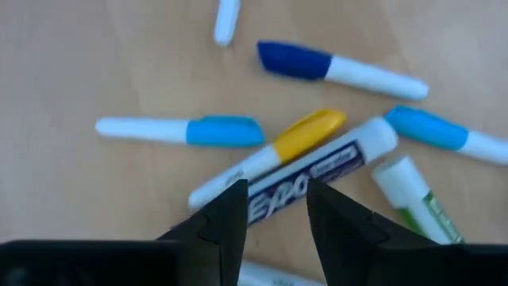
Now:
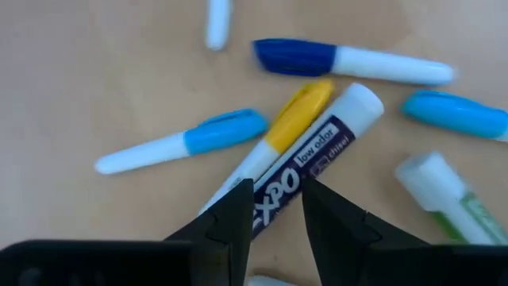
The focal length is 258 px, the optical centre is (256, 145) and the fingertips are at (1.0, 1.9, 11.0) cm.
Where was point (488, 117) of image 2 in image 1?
[452, 133]
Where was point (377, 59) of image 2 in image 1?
[365, 72]
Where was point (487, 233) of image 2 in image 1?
[443, 228]
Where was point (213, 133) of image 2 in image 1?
[214, 131]
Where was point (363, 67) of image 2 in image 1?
[352, 78]
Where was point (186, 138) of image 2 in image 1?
[188, 129]
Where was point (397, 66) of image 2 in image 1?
[381, 79]
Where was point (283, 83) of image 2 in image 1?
[281, 83]
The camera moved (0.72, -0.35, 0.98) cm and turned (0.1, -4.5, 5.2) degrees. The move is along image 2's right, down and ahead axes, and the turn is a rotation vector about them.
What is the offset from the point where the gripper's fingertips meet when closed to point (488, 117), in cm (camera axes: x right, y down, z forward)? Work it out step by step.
Match in image 1: (452, 133)
Lens distortion: small
With the camera's turn undone = (452, 133) rotated by (-0.1, 4.5, -5.2) degrees = (484, 113)
Shift in x = 484 - 488 = -4 px, too small to triangulate
Depth ≈ 10.1 cm
Right of the camera = (x - centre x) * depth / focal length = (488 - 256) * 10.1 / 258 = 9.1 cm
Down from the camera = (y - centre y) * depth / focal length = (117 - 145) * 10.1 / 258 = -1.1 cm
From the fingertips = (right, down, depth) - fingertips = (9.1, -1.1, 10.1) - (1.0, 1.9, 11.0) = (8.1, -3.0, -0.9) cm
If I closed now, would that point be between the fingertips? no
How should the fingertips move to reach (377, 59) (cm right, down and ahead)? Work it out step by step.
Match in image 1: (365, 72)
Lens distortion: small
With the camera's turn undone = (365, 72) rotated by (-0.1, 4.5, -5.2) degrees = (382, 59)
Shift in x = 382 - 377 = 5 px, too small to triangulate
Depth ≈ 10.5 cm
Right of the camera = (x - centre x) * depth / focal length = (377 - 256) * 10.5 / 258 = 4.9 cm
Down from the camera = (y - centre y) * depth / focal length = (59 - 145) * 10.5 / 258 = -3.5 cm
From the fingertips = (right, down, depth) - fingertips = (4.9, -3.5, 10.5) - (1.0, 1.9, 11.0) = (3.9, -5.4, -0.5) cm
If I closed now, would that point be between the fingertips? no
